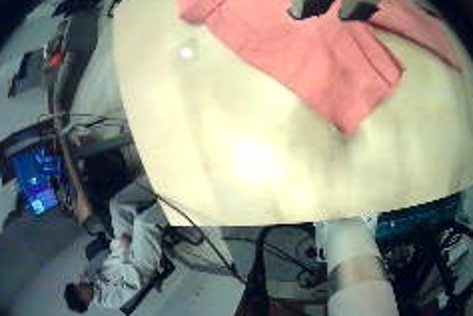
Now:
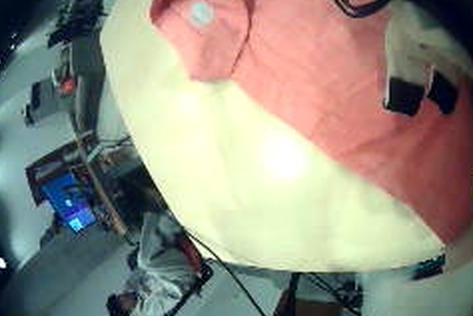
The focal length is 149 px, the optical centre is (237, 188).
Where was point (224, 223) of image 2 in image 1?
[200, 176]
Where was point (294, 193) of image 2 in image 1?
[263, 139]
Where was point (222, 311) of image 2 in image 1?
[183, 307]
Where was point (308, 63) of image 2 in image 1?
[280, 51]
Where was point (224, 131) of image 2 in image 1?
[215, 90]
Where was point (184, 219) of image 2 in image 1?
[159, 179]
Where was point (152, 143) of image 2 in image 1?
[145, 102]
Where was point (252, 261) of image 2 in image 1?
[221, 218]
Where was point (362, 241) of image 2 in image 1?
[317, 183]
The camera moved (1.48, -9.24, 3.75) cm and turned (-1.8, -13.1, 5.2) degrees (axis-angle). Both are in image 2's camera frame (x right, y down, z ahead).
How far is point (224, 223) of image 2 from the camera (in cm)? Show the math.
In image 1: (200, 176)
Lens distortion: small
Without the rotation = (200, 176) rotated by (1.8, 13.1, -5.2) degrees = (234, 173)
Parallax in y = 173 - 223 = -50 px
Pixels from centre = 173 - 188 = -15 px
Depth = (focal length · move down - pixels from centre · move ahead) / parallax = (149 · (-9.24) - (-15) · 3.75) / (-50) = (-1376.76 - (-56.25)) / (-50) = -1320.51 / (-50) = 26.4 cm
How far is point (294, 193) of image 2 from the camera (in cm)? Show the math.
In image 1: (263, 139)
Lens distortion: small
Without the rotation = (263, 139) rotated by (1.8, 13.1, -5.2) degrees = (295, 126)
Parallax in y = 126 - 193 = -67 px
Pixels from centre = 126 - 188 = -62 px
Depth = (focal length · move down - pixels from centre · move ahead) / parallax = (149 · (-9.24) - (-62) · 3.75) / (-67) = (-1376.76 - (-232.5)) / (-67) = -1144.26 / (-67) = 17.1 cm
